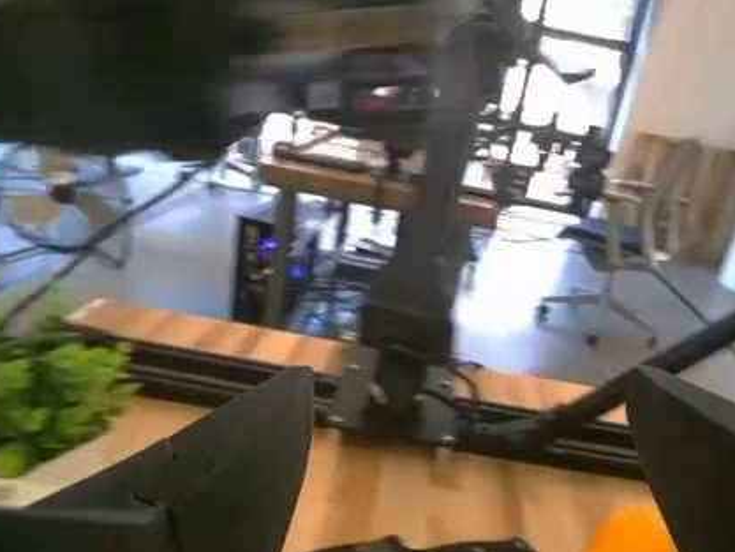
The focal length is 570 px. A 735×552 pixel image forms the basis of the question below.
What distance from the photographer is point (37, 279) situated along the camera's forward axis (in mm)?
2752

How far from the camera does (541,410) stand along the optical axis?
1.937 ft

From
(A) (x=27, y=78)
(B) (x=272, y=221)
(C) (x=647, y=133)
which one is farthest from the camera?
(C) (x=647, y=133)

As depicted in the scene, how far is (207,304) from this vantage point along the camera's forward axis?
2.745 m

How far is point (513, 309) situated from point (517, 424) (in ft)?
8.823

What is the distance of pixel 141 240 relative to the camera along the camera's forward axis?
11.183 feet

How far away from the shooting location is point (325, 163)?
1907 mm

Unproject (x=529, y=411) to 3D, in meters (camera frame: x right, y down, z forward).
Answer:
(0.179, 0.149, 0.608)

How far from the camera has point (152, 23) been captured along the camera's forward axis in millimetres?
147

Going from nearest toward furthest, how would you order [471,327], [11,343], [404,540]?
[11,343] < [404,540] < [471,327]

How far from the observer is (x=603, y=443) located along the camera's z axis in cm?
56.8

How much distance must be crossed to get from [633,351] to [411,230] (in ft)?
8.953

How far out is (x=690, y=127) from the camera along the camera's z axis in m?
3.795

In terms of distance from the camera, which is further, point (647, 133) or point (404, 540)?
point (647, 133)

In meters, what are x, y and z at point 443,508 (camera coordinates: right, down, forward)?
(0.066, 0.201, 0.481)

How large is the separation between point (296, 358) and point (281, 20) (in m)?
0.570

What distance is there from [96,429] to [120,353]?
0.172 ft

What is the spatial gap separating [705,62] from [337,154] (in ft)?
10.011

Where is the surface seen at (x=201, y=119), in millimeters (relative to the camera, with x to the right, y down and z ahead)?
(-44, -42, 159)

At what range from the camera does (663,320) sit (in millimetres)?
3281

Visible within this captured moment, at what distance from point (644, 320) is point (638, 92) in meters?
1.675

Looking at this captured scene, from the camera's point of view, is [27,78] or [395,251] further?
[395,251]

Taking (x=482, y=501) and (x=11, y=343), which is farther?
(x=482, y=501)
